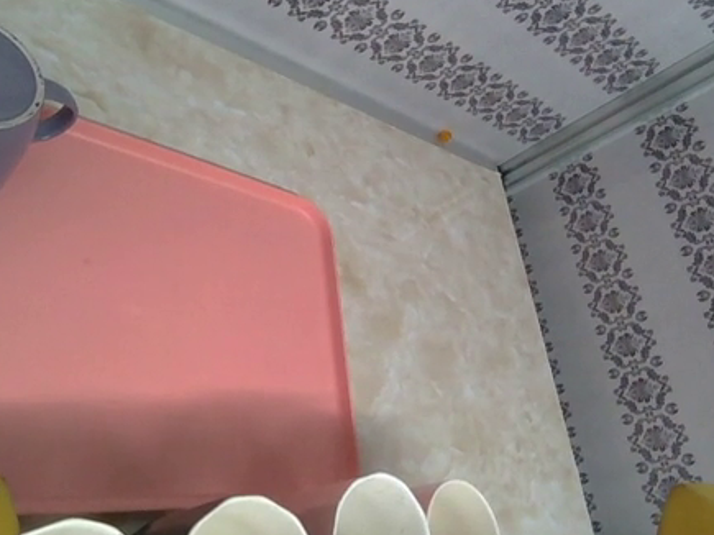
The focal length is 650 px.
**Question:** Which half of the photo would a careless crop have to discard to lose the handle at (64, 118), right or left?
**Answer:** Left

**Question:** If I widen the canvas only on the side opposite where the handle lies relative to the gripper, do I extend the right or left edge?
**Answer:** Right

